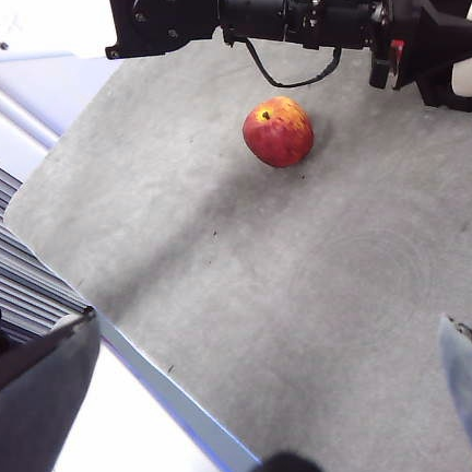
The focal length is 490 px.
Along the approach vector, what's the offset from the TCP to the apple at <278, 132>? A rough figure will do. 0.40 metres.
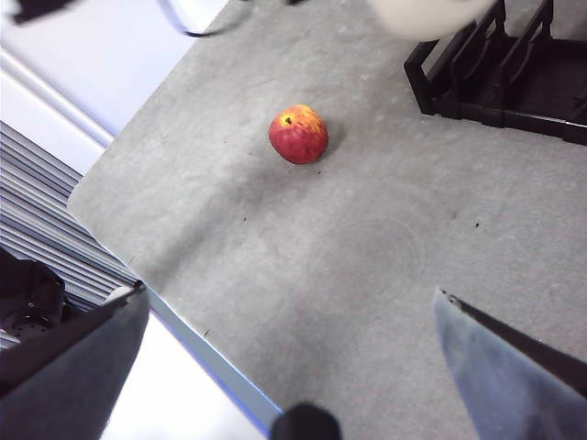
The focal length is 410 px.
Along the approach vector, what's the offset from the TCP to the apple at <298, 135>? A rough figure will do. 0.40 metres.
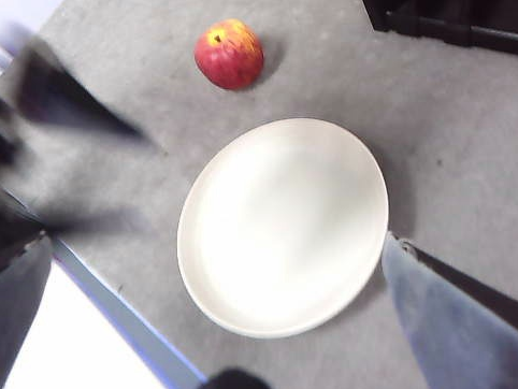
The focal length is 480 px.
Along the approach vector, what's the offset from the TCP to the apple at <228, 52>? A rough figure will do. 0.40 metres.
